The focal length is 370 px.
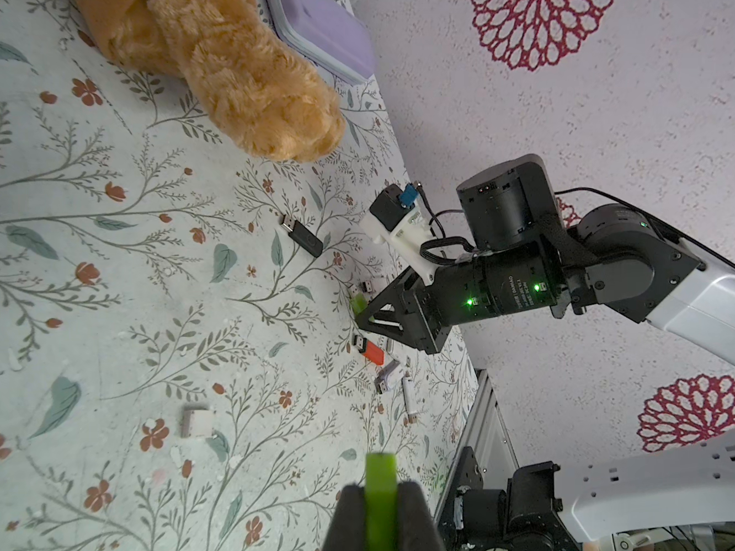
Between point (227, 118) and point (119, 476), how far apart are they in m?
0.202

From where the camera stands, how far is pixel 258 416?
0.953 ft

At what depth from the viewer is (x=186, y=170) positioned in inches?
11.80

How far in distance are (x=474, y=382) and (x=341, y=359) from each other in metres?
0.406

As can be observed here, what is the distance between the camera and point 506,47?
626 mm

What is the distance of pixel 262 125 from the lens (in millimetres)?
232

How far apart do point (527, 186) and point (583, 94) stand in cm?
44.1

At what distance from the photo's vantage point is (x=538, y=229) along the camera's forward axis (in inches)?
11.23

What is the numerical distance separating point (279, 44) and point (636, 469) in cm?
49.8

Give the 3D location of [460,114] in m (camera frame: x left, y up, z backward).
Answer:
(-0.171, 0.275, -0.685)

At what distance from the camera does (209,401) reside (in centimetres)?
26.3

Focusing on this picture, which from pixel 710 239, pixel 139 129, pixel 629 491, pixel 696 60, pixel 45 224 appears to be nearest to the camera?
pixel 45 224

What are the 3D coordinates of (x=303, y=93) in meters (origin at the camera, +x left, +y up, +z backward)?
(0.038, 0.103, -0.233)

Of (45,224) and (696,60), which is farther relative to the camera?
(696,60)

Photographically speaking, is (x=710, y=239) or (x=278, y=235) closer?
(x=278, y=235)

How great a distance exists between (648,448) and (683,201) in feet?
1.477

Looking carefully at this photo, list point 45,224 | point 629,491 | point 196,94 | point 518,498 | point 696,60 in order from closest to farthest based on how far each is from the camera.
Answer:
point 45,224 → point 196,94 → point 629,491 → point 518,498 → point 696,60

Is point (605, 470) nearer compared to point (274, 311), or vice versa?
point (274, 311)

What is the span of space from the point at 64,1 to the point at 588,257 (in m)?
0.395

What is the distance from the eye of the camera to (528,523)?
0.423 m

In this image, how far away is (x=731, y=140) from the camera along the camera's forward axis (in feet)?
1.722

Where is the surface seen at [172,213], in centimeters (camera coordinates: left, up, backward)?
(14.0, 4.1, -28.0)

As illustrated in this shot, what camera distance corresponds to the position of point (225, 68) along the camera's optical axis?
0.732ft
